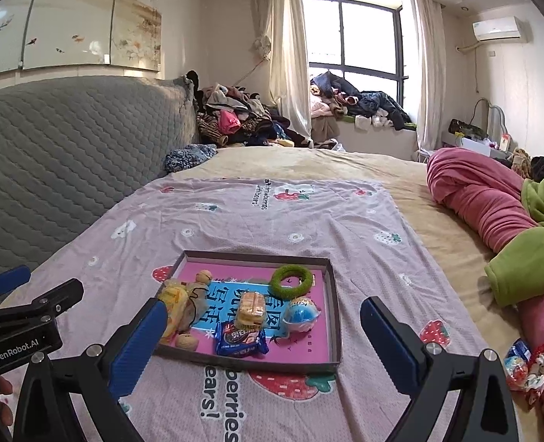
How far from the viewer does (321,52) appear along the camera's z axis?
2.67 metres

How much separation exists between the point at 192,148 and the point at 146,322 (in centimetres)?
147.3

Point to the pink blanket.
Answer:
(489, 209)

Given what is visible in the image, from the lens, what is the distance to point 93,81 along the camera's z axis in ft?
2.22

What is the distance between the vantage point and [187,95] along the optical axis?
1.50 metres

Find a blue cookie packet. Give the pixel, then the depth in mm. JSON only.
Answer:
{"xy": [241, 341], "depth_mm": 293}

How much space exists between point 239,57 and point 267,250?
2.58 meters

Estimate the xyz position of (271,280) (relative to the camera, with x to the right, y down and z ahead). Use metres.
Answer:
(-0.001, 0.109, 0.423)

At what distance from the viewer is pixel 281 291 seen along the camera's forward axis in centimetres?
39.4

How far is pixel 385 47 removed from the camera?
96.69 inches

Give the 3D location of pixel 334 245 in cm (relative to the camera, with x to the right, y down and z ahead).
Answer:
(14.3, 5.5, 52.3)

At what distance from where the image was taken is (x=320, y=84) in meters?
2.50

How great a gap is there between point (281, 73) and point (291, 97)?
30.3 centimetres

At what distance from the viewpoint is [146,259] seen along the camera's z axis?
487mm

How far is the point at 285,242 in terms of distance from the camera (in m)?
0.54

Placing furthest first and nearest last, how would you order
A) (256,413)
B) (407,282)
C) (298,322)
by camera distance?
(407,282)
(298,322)
(256,413)

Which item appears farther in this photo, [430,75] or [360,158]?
[430,75]

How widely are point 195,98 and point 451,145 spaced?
9.566 ft

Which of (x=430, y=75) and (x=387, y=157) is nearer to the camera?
(x=387, y=157)
